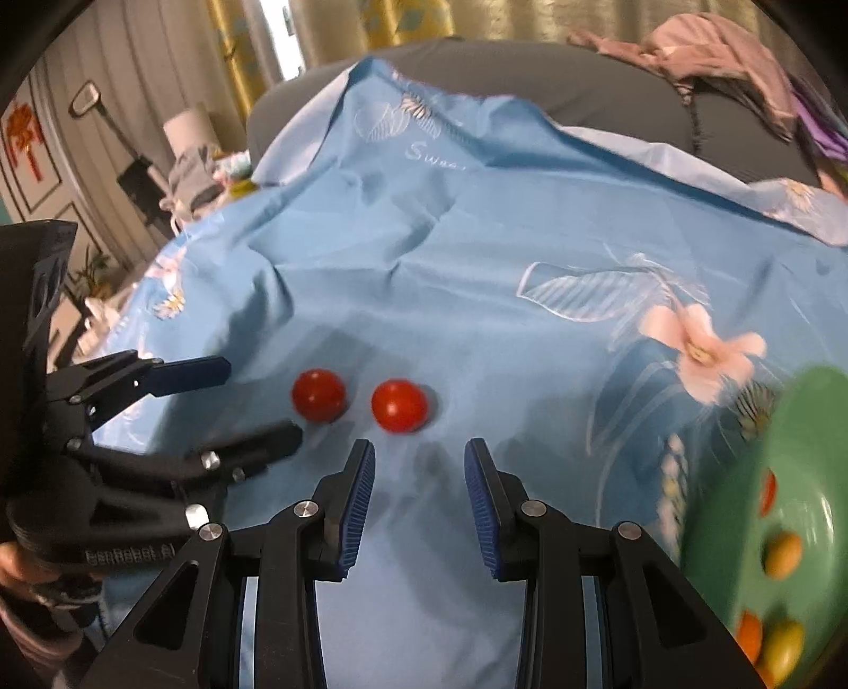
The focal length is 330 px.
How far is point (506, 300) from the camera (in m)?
0.20
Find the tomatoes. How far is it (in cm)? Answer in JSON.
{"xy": [319, 395], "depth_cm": 16.9}
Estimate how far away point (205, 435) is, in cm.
18.4
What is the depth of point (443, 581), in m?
0.12
